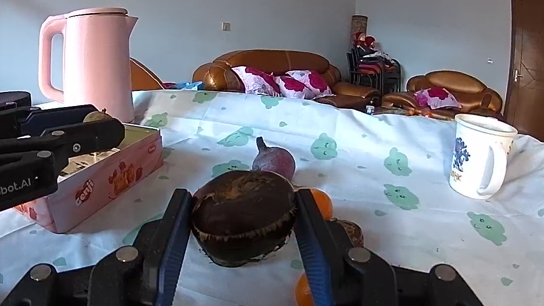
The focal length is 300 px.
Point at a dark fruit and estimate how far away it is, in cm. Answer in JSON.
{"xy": [243, 215], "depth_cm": 10.0}
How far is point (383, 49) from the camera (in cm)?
419.8
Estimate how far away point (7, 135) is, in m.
0.151
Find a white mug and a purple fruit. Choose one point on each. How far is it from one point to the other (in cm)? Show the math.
White mug: at (483, 138), depth ≈ 27.7 cm
Purple fruit: at (273, 158), depth ≈ 33.1 cm
Offset across the image ≈ 26.3 cm
Depth offset = 33.1 - 27.7 = 5.4 cm
Straight-line distance = sqrt(offset across the image^2 + depth offset^2) = sqrt(26.3^2 + 5.4^2) = 26.8 cm
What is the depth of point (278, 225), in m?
0.100
